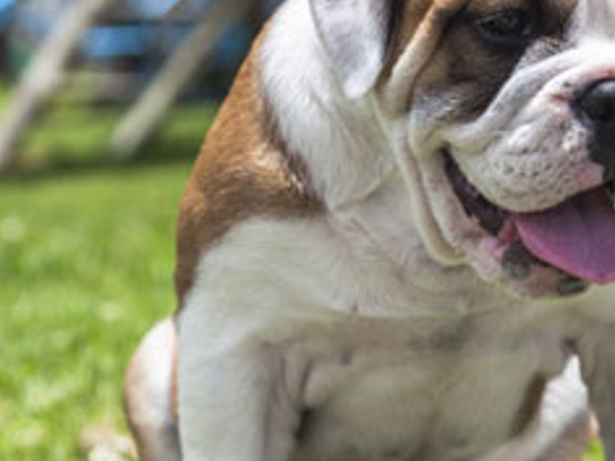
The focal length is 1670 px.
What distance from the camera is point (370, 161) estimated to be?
251 cm

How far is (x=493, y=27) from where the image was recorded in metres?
2.36

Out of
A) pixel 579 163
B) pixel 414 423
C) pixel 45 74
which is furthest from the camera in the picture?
pixel 45 74

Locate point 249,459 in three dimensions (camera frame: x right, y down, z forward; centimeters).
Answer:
(-9, 36, 260)

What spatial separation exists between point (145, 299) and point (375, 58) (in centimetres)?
334

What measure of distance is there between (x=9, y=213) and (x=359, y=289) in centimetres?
607

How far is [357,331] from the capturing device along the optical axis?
8.40 ft

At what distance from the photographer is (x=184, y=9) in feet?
43.4

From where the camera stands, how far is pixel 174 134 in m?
12.5

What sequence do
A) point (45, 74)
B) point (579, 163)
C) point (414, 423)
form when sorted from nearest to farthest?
1. point (579, 163)
2. point (414, 423)
3. point (45, 74)

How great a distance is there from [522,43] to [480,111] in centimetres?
12

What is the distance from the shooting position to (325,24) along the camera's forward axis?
2.42 metres

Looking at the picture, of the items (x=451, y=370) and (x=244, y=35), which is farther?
(x=244, y=35)

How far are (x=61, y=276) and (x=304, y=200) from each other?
3.86 m

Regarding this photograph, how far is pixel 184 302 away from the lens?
8.83ft

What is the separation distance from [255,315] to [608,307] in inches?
21.6

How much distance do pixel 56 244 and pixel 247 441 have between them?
4385mm

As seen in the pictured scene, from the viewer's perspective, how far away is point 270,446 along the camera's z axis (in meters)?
2.68

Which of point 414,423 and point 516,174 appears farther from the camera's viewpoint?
point 414,423

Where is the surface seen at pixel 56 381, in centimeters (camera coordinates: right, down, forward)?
(-67, 41, 456)

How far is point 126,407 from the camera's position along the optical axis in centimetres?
311

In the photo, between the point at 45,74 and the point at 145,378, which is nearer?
the point at 145,378

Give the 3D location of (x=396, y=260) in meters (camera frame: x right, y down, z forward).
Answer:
(0.13, 0.05, 2.50)
